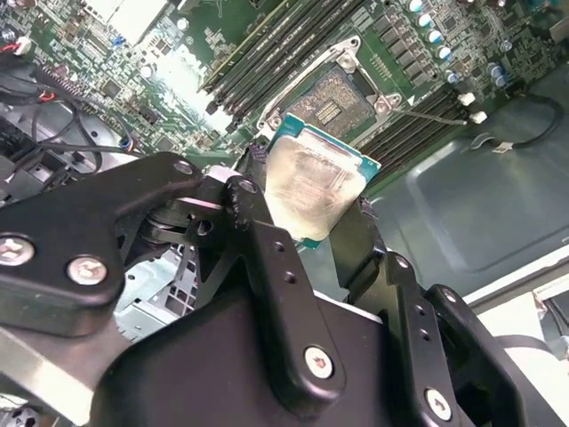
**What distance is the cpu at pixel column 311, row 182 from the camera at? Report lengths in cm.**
About 14.5 centimeters from the camera.

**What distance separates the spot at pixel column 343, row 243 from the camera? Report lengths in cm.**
Looks like 14.6 centimeters.

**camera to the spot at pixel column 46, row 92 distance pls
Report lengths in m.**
Its depth is about 0.274 meters.

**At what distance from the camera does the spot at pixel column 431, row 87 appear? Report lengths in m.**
Roughly 0.274 meters from the viewpoint.

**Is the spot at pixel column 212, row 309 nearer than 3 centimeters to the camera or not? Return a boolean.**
false

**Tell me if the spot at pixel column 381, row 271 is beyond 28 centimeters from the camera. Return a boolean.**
false

